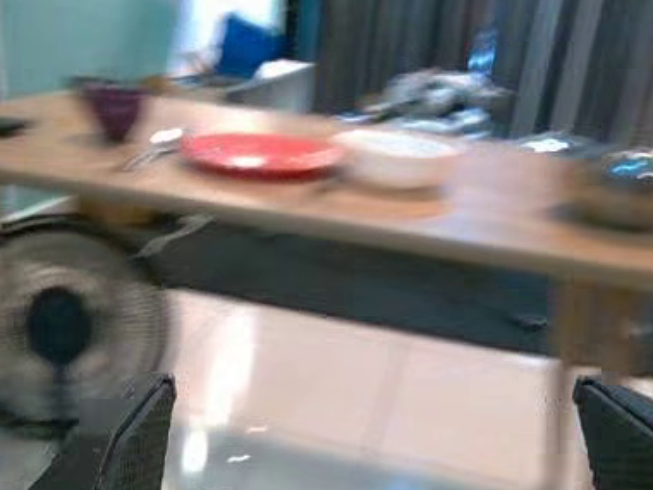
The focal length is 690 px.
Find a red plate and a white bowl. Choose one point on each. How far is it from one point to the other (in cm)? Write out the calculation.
Red plate: at (260, 155), depth ≈ 90.0 cm
White bowl: at (402, 159), depth ≈ 85.0 cm
Gap across the image ≈ 17.9 cm
Depth gap = 90.0 - 85.0 = 5.0 cm
Distance = √(gap across the image² + depth gap²) = √(17.9² + 5.0²) = 18.6 cm
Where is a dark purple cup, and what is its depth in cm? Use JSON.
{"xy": [114, 107], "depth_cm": 91.1}
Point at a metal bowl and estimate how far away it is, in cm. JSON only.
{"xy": [631, 188], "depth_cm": 79.2}
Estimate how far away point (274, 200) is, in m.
0.807
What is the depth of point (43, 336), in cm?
97.1
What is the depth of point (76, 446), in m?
0.082
